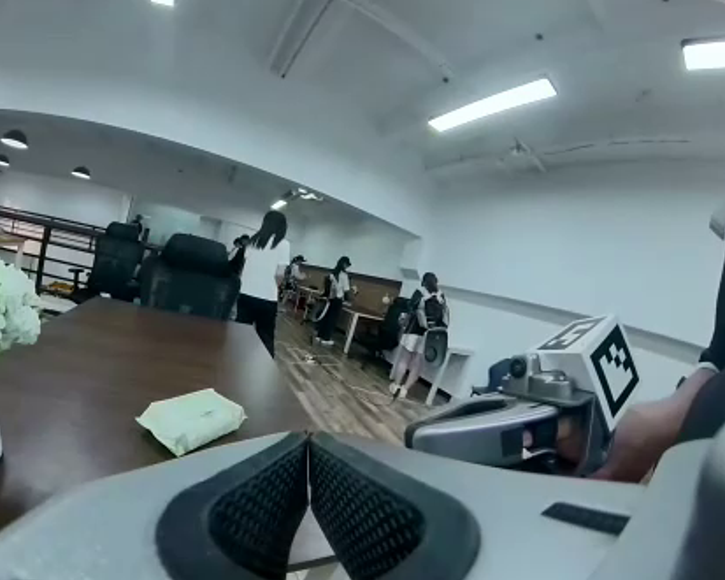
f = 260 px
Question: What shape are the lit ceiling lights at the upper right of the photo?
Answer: They are long rectangles.

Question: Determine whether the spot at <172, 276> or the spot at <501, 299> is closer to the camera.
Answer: the spot at <172, 276>

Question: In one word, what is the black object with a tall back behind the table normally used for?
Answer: Sitting

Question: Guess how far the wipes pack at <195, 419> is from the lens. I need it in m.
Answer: 0.36 m

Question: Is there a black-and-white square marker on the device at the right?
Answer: Yes, there is.

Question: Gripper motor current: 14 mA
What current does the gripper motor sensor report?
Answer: The gripper motor current is 14 mA.

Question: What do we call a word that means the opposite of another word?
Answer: An antonym

